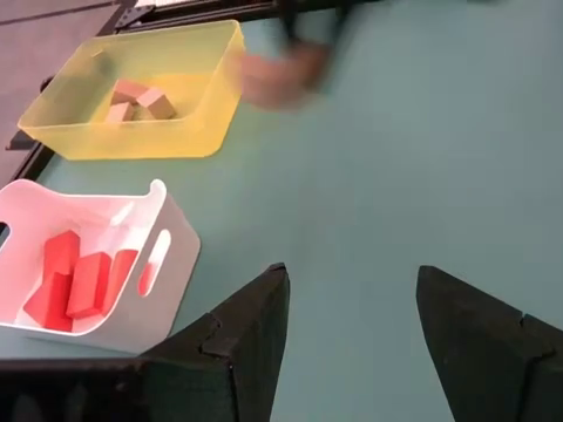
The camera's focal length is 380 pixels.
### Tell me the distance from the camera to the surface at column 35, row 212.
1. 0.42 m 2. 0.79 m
1

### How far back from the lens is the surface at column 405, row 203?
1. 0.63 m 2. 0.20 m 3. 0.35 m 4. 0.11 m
3

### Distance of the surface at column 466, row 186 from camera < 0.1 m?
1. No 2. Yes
1

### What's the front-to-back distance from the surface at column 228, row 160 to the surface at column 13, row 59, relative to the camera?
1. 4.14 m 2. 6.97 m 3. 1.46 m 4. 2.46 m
4

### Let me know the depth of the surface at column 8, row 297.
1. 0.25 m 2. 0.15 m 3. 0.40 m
3

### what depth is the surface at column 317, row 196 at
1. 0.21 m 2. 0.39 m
2

